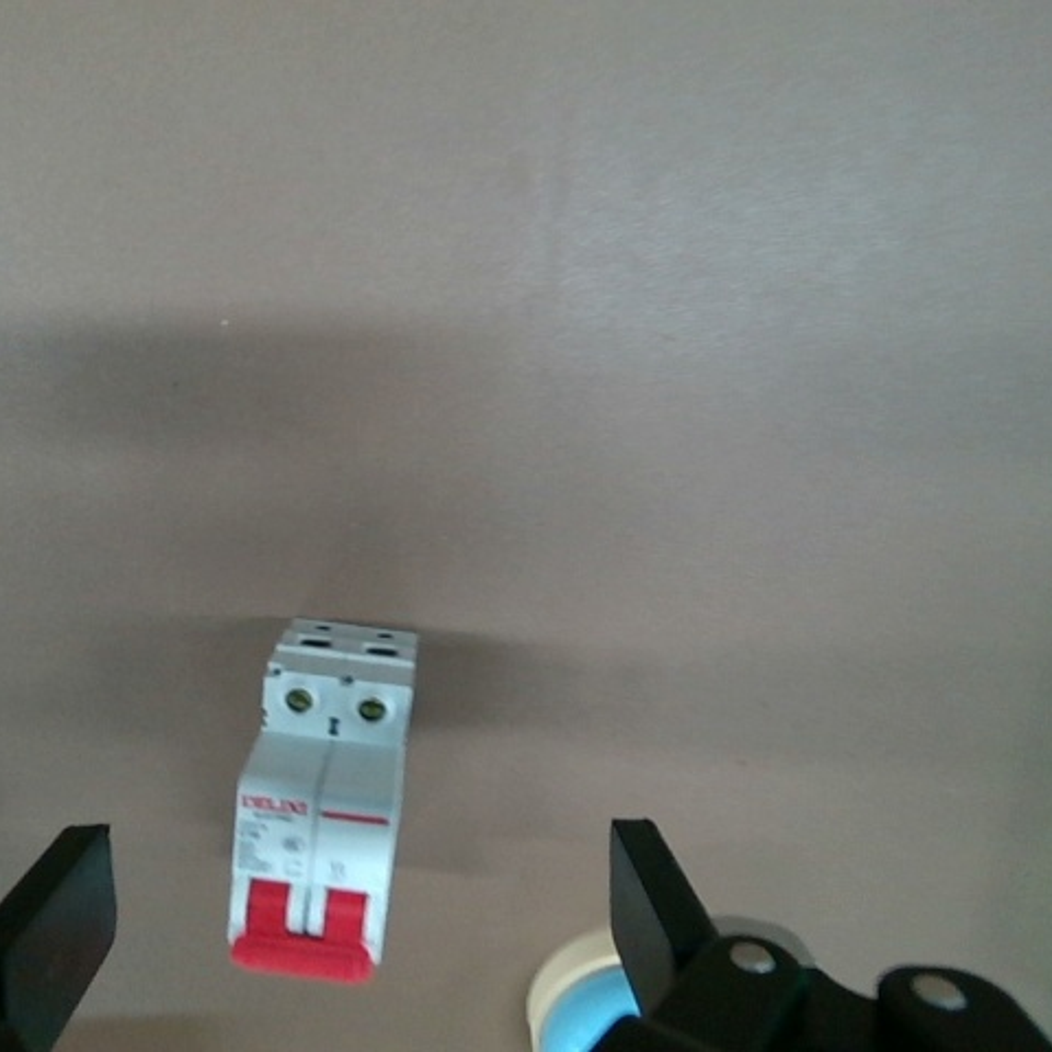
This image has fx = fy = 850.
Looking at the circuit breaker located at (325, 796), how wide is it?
About 3.7 centimeters, judging by the image.
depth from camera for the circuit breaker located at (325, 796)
About 19.0 centimeters.
